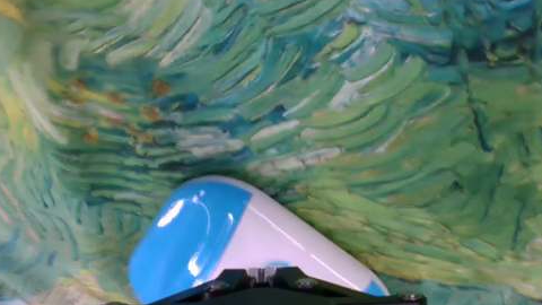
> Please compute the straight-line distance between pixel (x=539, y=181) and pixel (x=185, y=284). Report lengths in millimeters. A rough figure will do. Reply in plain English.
I get 227 mm.
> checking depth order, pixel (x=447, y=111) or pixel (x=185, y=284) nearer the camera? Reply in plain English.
Pixel (x=447, y=111), I think.
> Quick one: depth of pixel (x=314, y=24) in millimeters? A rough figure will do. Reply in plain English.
258 mm from the camera.
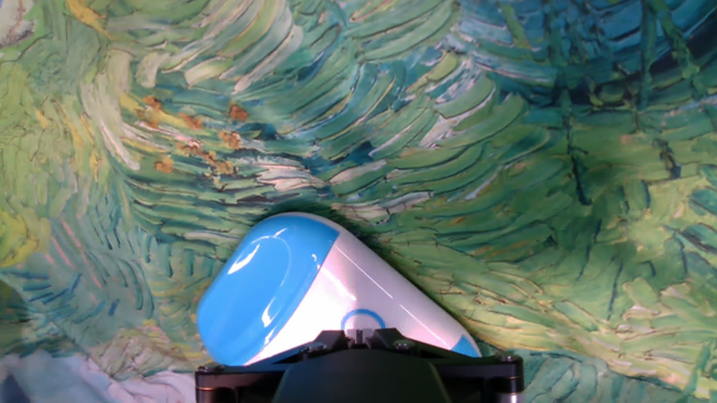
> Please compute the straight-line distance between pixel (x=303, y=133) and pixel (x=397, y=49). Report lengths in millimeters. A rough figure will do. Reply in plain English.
I get 69 mm.
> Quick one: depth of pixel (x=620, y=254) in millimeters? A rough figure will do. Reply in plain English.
250 mm from the camera.
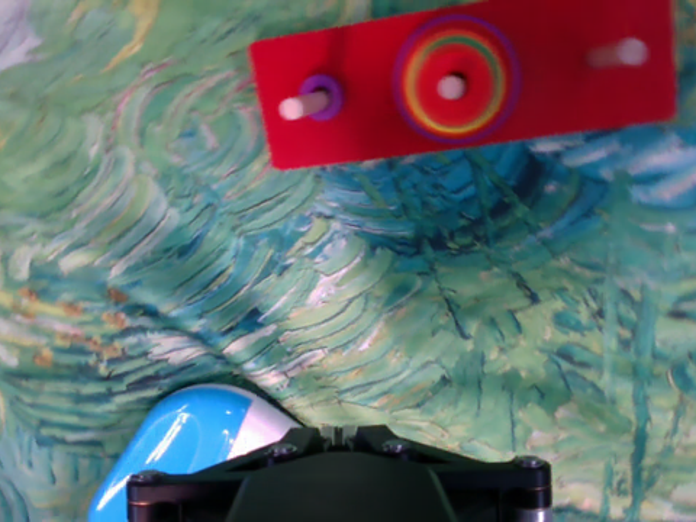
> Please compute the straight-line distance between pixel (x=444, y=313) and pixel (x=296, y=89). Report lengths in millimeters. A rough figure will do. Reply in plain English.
I get 133 mm.
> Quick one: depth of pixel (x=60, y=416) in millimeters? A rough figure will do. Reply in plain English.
390 mm from the camera.
